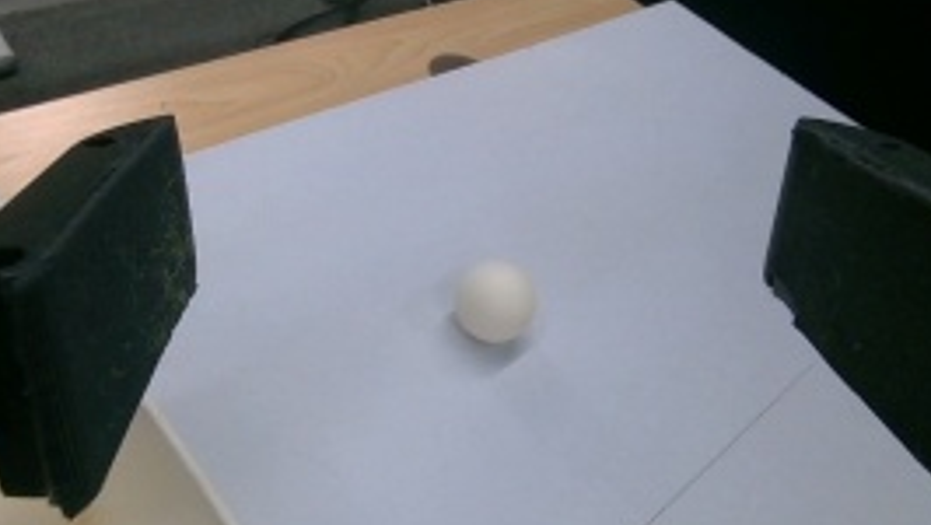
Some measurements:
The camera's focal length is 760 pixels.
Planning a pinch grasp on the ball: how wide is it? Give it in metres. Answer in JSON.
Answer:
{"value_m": 0.037}
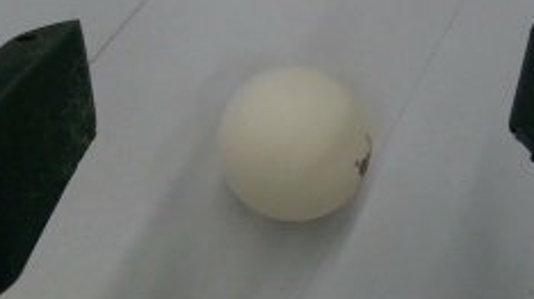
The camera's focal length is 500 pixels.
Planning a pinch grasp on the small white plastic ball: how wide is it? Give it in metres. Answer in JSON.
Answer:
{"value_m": 0.038}
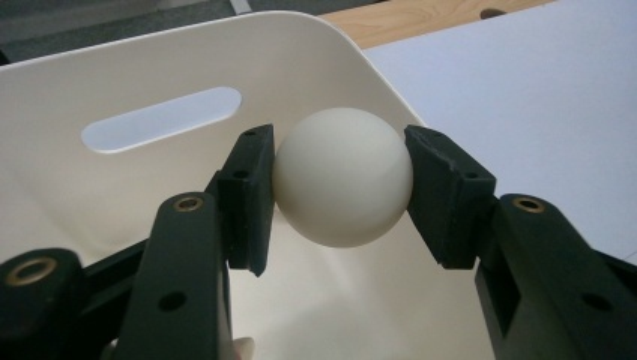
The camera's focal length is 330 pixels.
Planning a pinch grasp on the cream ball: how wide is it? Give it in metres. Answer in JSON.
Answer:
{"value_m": 0.044}
